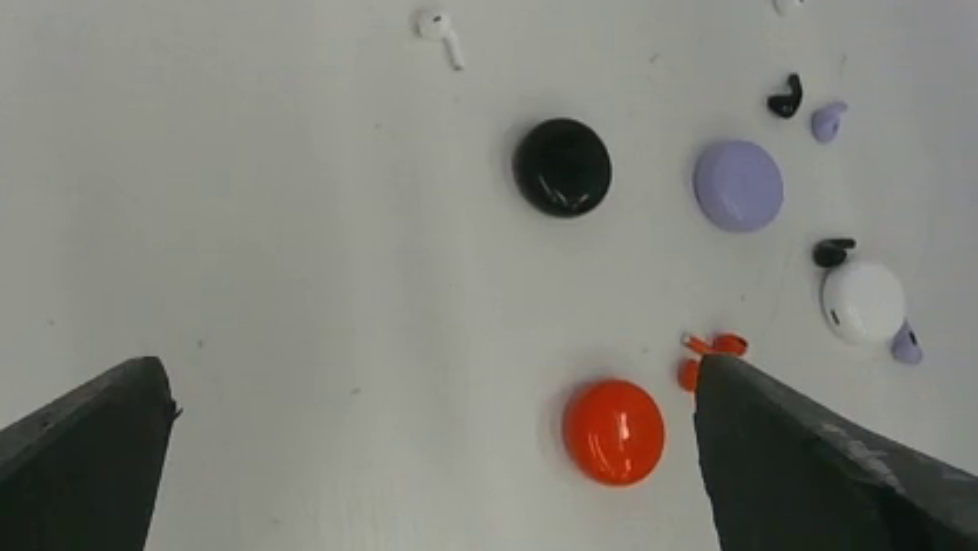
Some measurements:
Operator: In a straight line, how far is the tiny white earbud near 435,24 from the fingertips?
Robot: Roughly 0.319 m
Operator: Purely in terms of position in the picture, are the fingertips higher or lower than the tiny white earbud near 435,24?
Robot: Lower
